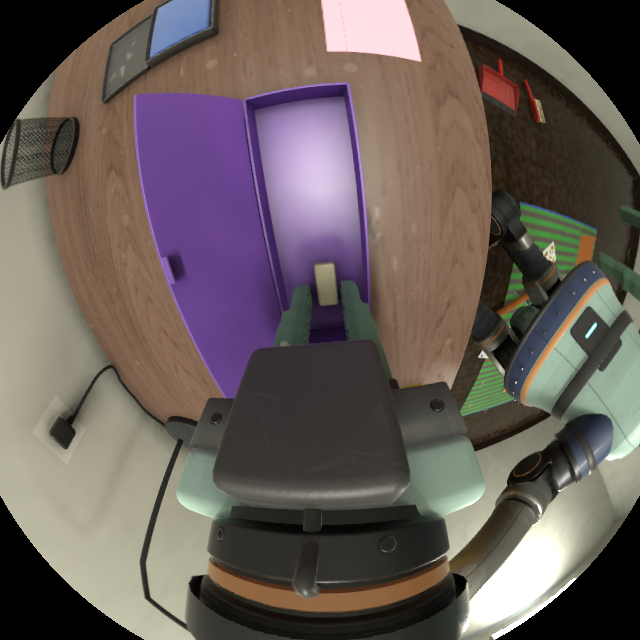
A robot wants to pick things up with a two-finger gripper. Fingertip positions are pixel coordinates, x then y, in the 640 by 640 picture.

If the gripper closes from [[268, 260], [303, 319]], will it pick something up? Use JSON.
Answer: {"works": false, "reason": "misses"}

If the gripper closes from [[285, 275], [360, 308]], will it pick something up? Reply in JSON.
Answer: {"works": false, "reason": "blocked"}

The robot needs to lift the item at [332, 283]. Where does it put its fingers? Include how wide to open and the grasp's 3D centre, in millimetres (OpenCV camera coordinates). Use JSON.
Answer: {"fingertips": [[303, 283], [349, 279]], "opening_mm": 38, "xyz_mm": [5, -32, 180]}

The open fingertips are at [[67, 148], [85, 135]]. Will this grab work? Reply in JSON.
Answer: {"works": true}

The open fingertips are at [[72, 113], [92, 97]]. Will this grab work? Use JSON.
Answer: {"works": false, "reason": "slips"}

